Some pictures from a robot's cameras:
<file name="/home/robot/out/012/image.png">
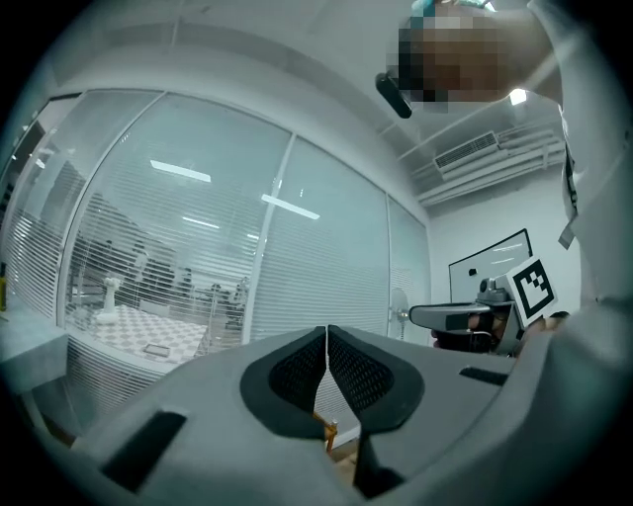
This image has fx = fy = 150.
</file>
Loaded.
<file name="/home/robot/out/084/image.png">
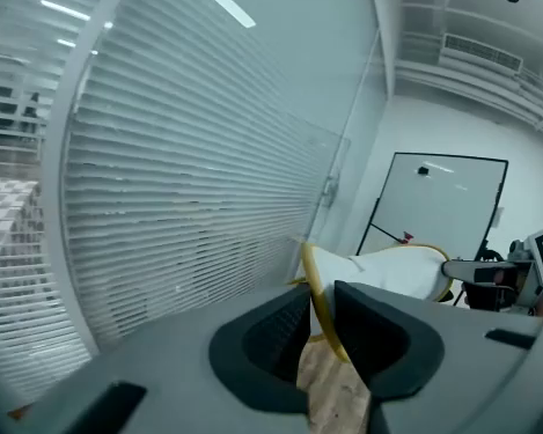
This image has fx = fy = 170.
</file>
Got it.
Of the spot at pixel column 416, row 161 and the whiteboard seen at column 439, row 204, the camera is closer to the whiteboard seen at column 439, row 204.
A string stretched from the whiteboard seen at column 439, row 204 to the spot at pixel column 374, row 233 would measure 100 cm.
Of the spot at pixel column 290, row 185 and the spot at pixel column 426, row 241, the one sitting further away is the spot at pixel column 426, row 241.
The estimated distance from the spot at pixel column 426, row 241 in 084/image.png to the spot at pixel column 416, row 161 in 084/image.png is 80 cm.
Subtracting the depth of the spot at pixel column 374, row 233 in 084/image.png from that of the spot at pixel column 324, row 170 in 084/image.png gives -96 cm.
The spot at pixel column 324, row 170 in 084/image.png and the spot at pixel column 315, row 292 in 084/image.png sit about 99 cm from each other.
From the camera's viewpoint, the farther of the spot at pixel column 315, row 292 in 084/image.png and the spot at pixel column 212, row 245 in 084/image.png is the spot at pixel column 212, row 245 in 084/image.png.
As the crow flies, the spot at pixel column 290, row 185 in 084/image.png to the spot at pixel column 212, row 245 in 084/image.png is 40 cm.
